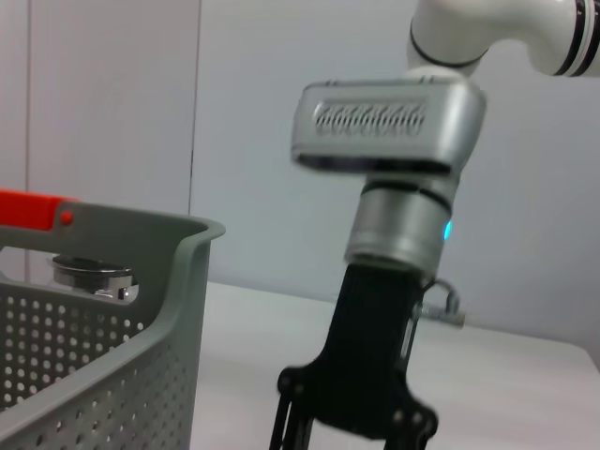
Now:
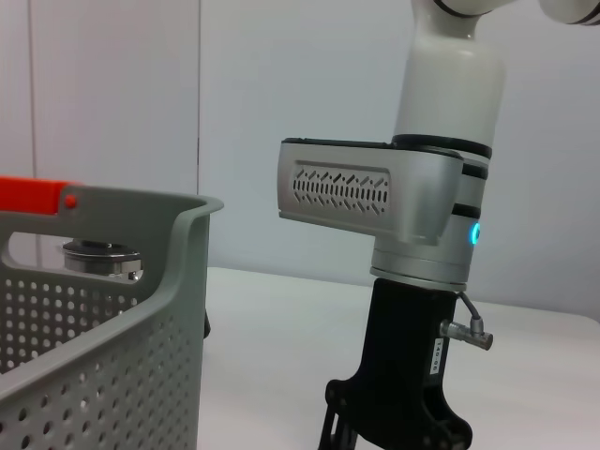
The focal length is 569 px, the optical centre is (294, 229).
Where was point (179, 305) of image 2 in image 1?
[178, 332]
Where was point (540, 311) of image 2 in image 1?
[528, 338]
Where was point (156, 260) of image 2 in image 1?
[154, 283]
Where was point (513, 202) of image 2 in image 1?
[504, 228]
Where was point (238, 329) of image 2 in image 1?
[227, 348]
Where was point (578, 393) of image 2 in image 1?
[567, 424]
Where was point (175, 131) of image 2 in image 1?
[169, 144]
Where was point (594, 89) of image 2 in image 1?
[588, 120]
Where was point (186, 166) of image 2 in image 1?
[178, 179]
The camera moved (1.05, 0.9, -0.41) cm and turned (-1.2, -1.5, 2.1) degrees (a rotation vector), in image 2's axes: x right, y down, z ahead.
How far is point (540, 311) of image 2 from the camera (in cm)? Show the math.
In image 1: (528, 338)
Lens distortion: small
Corrected for the turn = (528, 338) rotated by (1.2, 1.5, -2.1) degrees = (548, 318)
Disparity in x = 548 − 540 = 8 px, too small to triangulate
Depth by eye ≈ 79.6 cm
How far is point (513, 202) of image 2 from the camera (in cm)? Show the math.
In image 1: (504, 228)
Lens distortion: small
Corrected for the turn = (504, 228) rotated by (1.2, 1.5, -2.1) degrees = (521, 208)
Disparity in x = 521 − 513 = 8 px, too small to triangulate
Depth by eye ≈ 79.4 cm
